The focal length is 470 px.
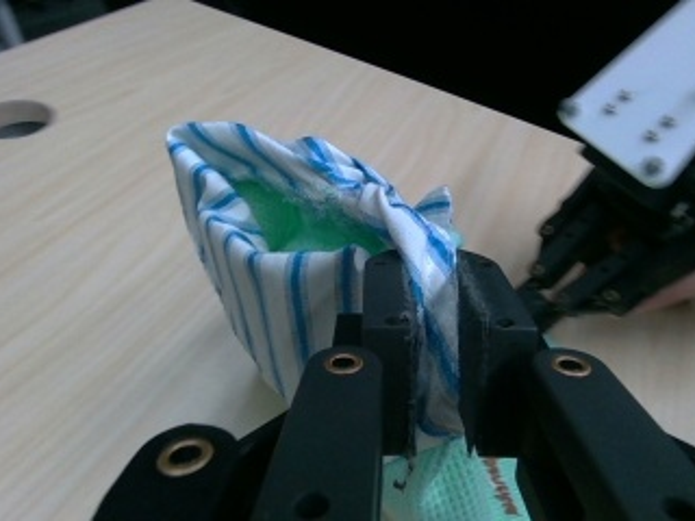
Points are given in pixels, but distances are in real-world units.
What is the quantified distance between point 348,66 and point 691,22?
324 millimetres

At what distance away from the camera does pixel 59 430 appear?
210 millimetres

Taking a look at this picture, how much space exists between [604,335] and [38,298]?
1.020 feet

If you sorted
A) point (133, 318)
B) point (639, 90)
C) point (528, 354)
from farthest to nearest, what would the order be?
point (133, 318) > point (639, 90) > point (528, 354)

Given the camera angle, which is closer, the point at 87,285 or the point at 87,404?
the point at 87,404

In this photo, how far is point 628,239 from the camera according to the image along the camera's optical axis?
215 millimetres

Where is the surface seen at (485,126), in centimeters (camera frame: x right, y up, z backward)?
(12.3, 11.8, -40.9)

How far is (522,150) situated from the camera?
1.277 ft

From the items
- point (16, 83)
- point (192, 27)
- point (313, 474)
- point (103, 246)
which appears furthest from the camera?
point (192, 27)

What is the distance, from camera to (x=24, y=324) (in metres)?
0.242

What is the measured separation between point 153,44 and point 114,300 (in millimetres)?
291

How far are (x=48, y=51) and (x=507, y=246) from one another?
1.336ft

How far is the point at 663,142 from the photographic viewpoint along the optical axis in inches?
6.59

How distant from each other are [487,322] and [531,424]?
0.056ft

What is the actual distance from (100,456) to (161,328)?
0.210 feet

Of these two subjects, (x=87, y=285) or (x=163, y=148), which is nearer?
(x=87, y=285)

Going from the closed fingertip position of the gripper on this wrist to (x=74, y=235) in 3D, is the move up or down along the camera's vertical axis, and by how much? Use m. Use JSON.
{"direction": "up", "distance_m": 0.022}

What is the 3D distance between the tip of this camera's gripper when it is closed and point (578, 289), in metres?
0.140

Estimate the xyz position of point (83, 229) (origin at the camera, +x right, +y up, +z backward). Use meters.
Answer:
(-0.153, 0.018, -0.286)

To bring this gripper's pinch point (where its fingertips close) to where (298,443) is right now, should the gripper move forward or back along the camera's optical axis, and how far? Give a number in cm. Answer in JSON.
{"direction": "back", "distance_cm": 5.6}

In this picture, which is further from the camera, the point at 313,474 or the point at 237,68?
the point at 237,68

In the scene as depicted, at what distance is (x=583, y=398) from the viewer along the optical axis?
0.061 meters

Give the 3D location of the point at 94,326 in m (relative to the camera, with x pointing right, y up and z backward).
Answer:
(-0.125, -0.033, -0.244)

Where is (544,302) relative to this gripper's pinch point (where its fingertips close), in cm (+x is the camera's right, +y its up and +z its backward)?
(7.8, -1.3, -11.2)

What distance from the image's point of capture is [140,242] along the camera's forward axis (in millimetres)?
283

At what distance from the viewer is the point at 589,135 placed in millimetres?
180

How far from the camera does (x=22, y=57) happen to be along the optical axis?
40.4cm
